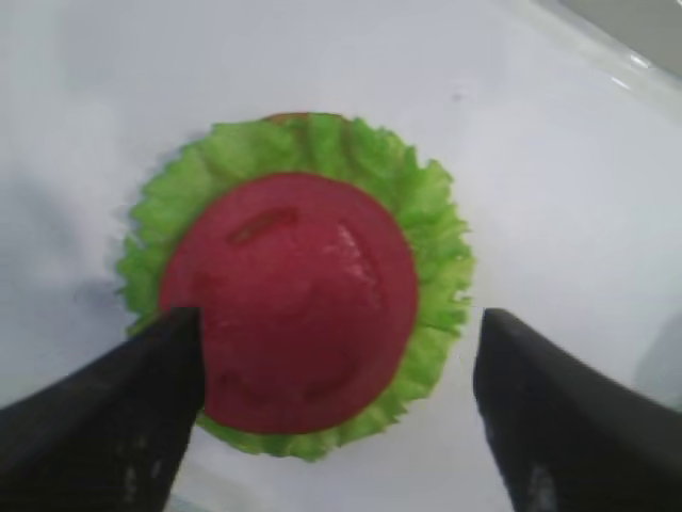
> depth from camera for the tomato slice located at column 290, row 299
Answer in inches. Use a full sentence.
From the viewpoint of this photo, the tomato slice located at column 290, row 299 is 5.8 inches away.
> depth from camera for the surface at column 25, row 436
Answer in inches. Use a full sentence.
From the viewpoint of this photo, the surface at column 25, row 436 is 2.5 inches away.
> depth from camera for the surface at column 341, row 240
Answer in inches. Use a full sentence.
From the viewpoint of this photo, the surface at column 341, row 240 is 6.0 inches away.
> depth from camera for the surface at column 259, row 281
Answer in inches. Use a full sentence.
From the viewpoint of this photo, the surface at column 259, row 281 is 5.8 inches away.
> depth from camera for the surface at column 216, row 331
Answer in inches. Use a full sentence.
From the viewpoint of this photo, the surface at column 216, row 331 is 5.9 inches away.
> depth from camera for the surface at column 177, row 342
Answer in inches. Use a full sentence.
From the viewpoint of this photo, the surface at column 177, row 342 is 4.1 inches away.
